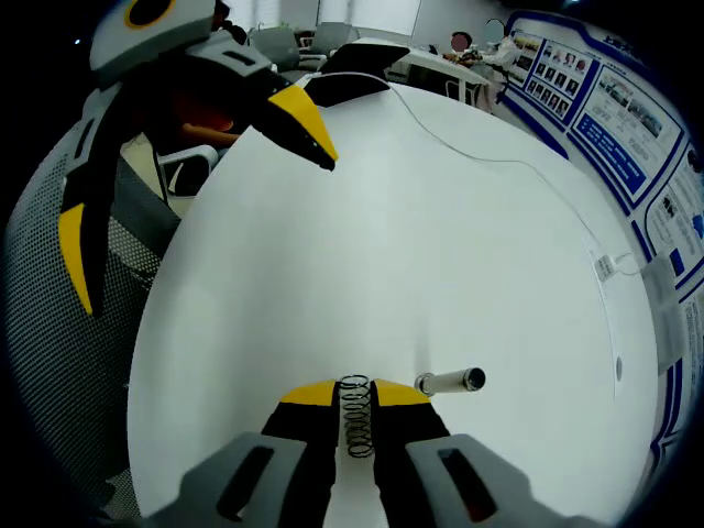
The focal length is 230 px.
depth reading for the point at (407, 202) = 0.21 m.
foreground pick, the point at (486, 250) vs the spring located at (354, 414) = The spring located at (354, 414).
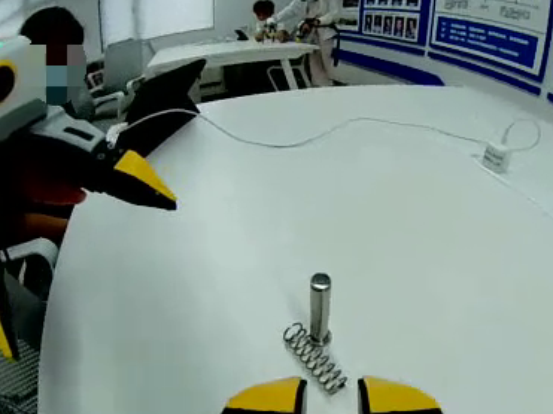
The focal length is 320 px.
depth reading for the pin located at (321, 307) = 0.17 m.
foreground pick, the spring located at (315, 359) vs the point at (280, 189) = The spring located at (315, 359).
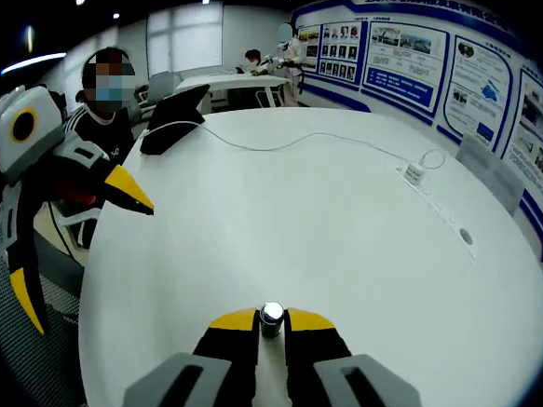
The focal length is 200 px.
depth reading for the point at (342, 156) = 0.38 m.
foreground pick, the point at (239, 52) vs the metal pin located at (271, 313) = The metal pin located at (271, 313).
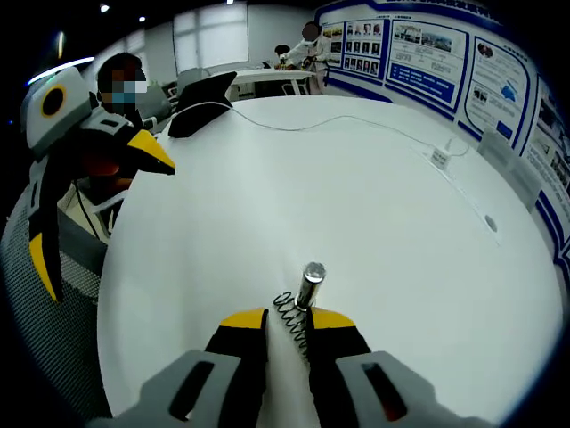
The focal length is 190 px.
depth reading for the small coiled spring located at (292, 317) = 0.12 m.
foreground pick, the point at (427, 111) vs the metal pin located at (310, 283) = The metal pin located at (310, 283).
